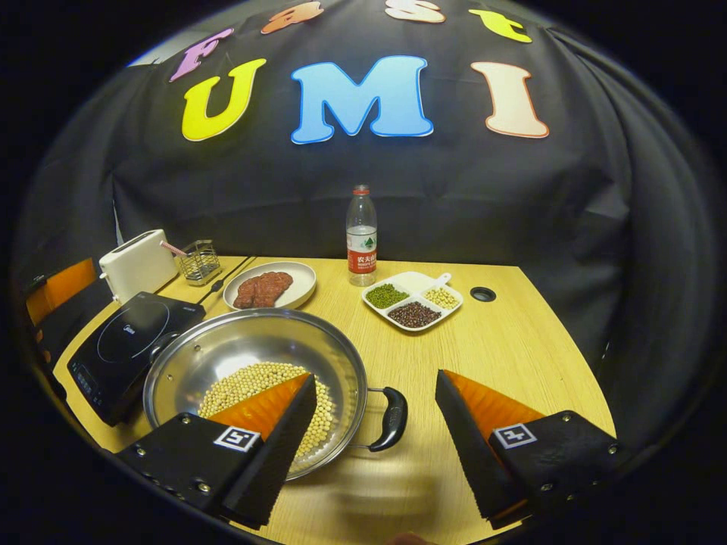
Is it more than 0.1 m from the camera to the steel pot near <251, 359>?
Yes
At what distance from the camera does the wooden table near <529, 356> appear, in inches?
Maybe 11.1 in.
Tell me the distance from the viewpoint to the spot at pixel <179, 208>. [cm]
Roughly 63.7 cm.
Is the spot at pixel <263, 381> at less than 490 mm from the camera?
Yes
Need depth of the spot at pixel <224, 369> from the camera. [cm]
Approximately 27.4 cm.
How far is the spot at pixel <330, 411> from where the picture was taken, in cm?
Its depth is about 22.4 cm.
